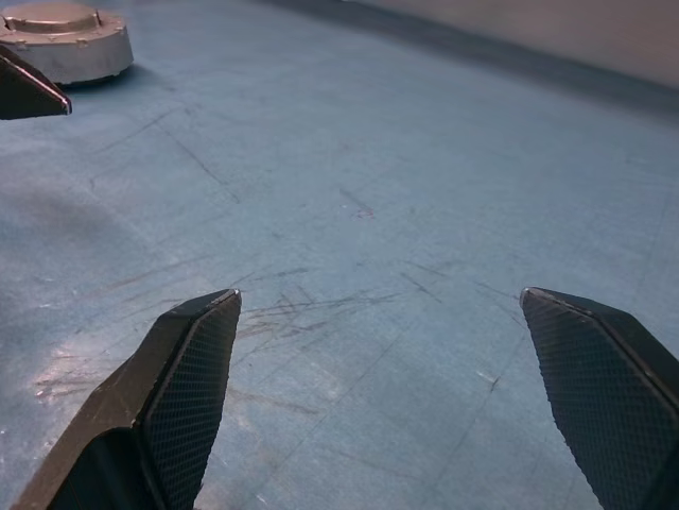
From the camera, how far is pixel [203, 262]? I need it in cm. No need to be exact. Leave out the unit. 19
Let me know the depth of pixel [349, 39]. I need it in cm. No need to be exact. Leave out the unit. 49
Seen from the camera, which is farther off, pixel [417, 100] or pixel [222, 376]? pixel [417, 100]
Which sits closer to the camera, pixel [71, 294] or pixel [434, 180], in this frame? pixel [71, 294]
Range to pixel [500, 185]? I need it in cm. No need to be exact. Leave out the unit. 26
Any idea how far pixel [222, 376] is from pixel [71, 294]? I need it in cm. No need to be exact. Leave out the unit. 12
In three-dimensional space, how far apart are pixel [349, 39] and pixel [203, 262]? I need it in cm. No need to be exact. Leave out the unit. 41
